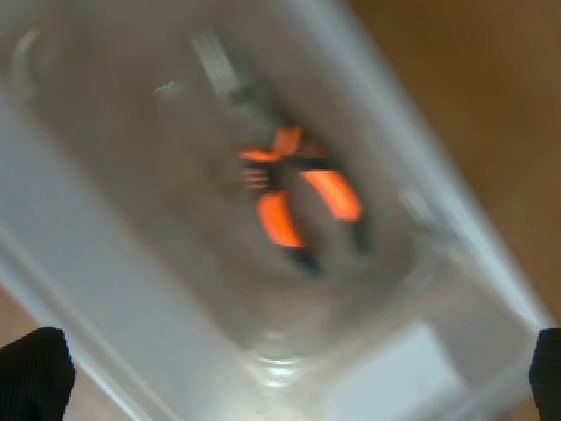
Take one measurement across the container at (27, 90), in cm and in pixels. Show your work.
Real span ≈ 23.7 cm
Edges: (36, 314), (351, 20)
Apparent span = √((351 - 36)² + (314 - 20)²) = 431 px
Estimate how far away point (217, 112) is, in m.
0.30
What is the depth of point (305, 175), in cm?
31.3
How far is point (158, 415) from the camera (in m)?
0.24
